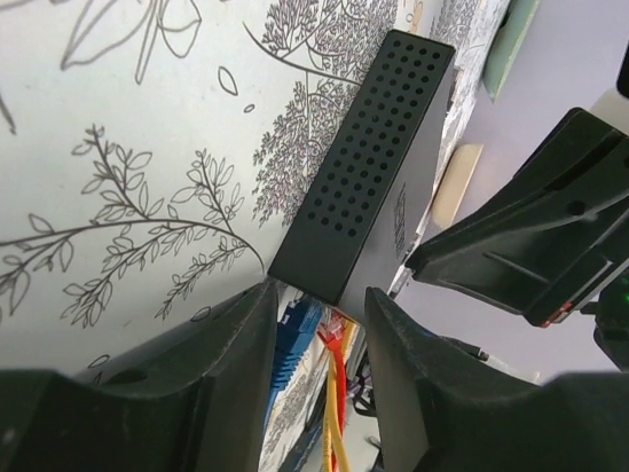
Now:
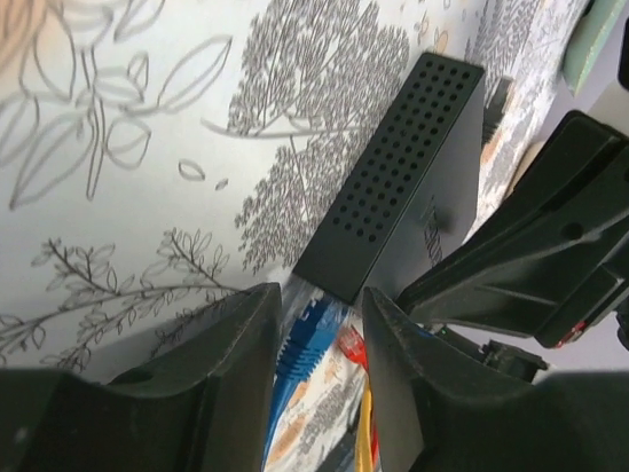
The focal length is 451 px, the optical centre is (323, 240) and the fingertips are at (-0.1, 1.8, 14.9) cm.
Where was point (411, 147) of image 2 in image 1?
[392, 120]
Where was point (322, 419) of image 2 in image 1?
[288, 414]
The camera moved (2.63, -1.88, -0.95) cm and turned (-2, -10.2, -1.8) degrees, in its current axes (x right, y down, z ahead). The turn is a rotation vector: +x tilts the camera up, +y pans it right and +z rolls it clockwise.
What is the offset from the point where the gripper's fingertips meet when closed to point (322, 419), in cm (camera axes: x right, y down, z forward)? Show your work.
Match in image 1: (288, 414)
Lens distortion: small
Corrected for the turn = (288, 414) rotated by (2, 10.2, 1.8) degrees = (363, 396)
Parallax in x = 363 - 322 = 41 px
Pixels from centre = 363 - 323 = 40 px
Depth = (focal length × move right - pixels from centre × move ahead) / parallax = (451 × 2.63 - 40 × (-0.95)) / 41 = (1186.13 - (-38)) / 41 = 1224.13 / 41 = 29.9 cm
Right of the camera = (x - centre x) × depth / focal length = (322 - 323) × 29.9 / 451 = -0.1 cm
Down from the camera = (y - centre y) × depth / focal length = (419 - 240) × 29.9 / 451 = 11.9 cm
Offset = (right, down, depth) - fingertips = (-0.1, 11.9, 29.9) - (-0.1, 1.8, 14.9) = (0.0, 10.1, 15.0) cm
Between the fingers? no
